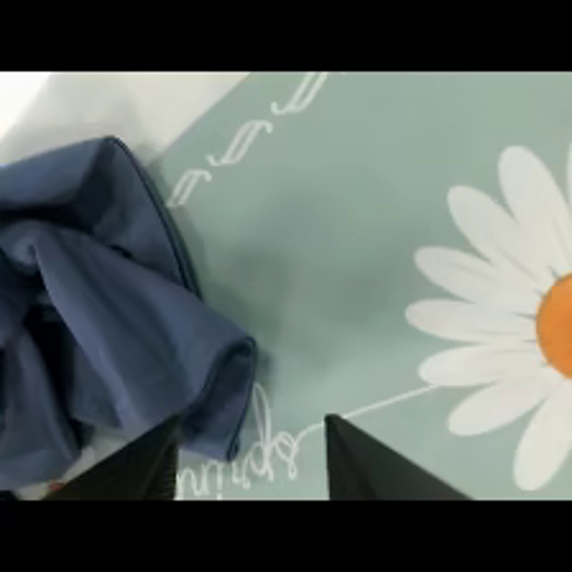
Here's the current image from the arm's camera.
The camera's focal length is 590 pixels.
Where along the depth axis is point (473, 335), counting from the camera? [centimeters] 20
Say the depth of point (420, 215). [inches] 8
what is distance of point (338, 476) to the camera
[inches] 7
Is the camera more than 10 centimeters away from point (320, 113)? Yes.
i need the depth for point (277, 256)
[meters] 0.24
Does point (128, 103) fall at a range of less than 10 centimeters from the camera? No.
